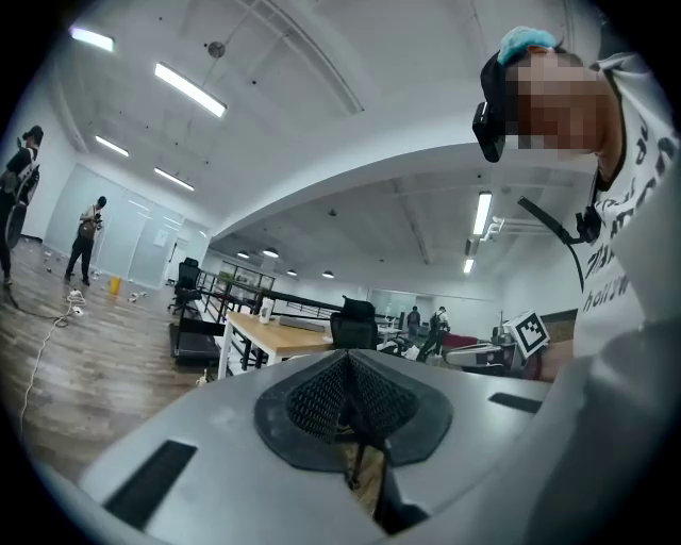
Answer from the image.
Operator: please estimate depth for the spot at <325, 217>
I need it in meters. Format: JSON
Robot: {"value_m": 4.68}
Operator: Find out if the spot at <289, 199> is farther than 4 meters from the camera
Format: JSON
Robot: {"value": false}
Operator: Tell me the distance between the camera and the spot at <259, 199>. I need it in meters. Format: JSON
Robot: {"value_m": 2.63}
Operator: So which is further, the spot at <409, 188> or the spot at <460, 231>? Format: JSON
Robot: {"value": "spot at <460, 231>"}
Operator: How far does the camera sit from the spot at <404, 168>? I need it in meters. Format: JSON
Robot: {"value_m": 1.11}
